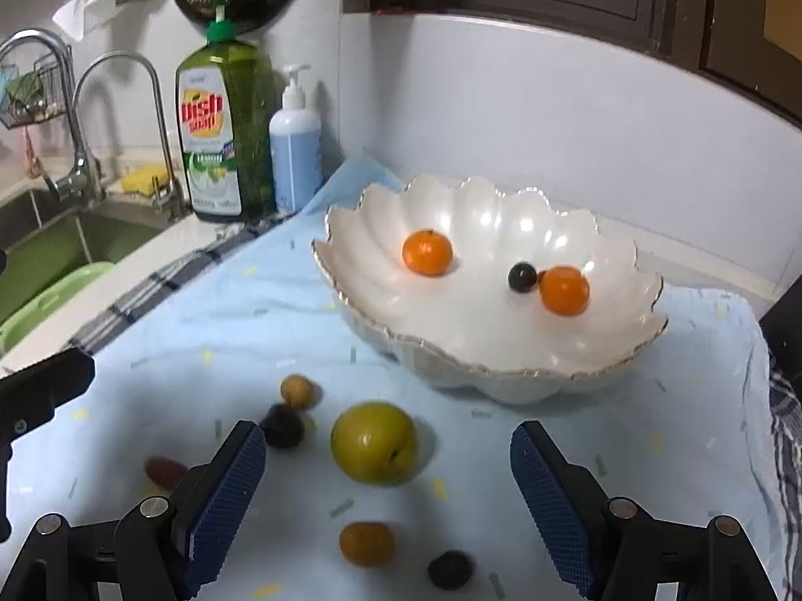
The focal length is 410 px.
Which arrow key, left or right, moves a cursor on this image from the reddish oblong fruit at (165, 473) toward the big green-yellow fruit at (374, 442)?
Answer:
Right.
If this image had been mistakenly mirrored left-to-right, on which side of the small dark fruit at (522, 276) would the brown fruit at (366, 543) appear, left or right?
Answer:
Right.
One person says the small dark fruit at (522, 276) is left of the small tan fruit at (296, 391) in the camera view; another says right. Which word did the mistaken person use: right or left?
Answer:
Left.
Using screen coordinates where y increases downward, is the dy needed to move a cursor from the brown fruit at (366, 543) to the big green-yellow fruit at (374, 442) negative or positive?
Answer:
Negative.
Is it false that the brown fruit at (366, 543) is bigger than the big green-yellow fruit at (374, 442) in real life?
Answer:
Yes.
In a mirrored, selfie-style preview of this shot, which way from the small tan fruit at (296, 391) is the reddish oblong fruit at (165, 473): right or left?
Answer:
Right.
